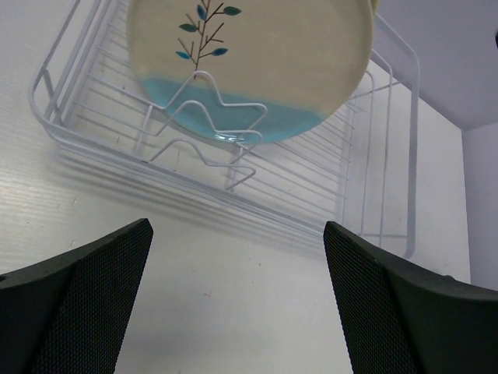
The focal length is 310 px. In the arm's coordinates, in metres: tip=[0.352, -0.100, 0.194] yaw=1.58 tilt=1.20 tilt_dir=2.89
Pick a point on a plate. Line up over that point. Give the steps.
Plate: at (294, 58)
Going straight down, the gripper lands at: (137, 243)
Gap right in the picture ≈ 0.081 m
Gap up in the picture ≈ 0.156 m
Picture right, in the arm's axes = (cos(yaw), sin(yaw)) = (cos(1.58), sin(1.58)) = (-0.009, 1.000)
Picture up, in the arm's axes = (-sin(yaw), cos(yaw)) = (-1.000, -0.009)
Move = gap right × picture right + gap up × picture up = 0.081 × (-0.009, 1.000) + 0.156 × (-1.000, -0.009) = (-0.157, 0.080) m
Target = tip + move = (0.352, -0.100) + (-0.157, 0.080) = (0.195, -0.020) m
Distance to move = √((-0.157)² + 0.080²) = 0.176 m
Lined up before the move (within 0.02 m)? 0.176 ≥ 0.02, so no
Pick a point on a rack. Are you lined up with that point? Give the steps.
Rack: at (320, 175)
Going straight down, the gripper lands at: (137, 243)
Gap right in the picture ≈ 0.254 m
Gap up in the picture ≈ 0.112 m
Picture right, in the arm's axes = (cos(yaw), sin(yaw)) = (cos(1.58), sin(1.58)) = (-0.009, 1.000)
Picture up, in the arm's axes = (-sin(yaw), cos(yaw)) = (-1.000, -0.009)
Move = gap right × picture right + gap up × picture up = 0.254 × (-0.009, 1.000) + 0.112 × (-1.000, -0.009) = (-0.114, 0.253) m
Target = tip + move = (0.352, -0.100) + (-0.114, 0.253) = (0.238, 0.153) m
Distance to move = √((-0.114)² + 0.253²) = 0.277 m
Lined up (within 0.02 m)? 0.277 ≥ 0.02, so no
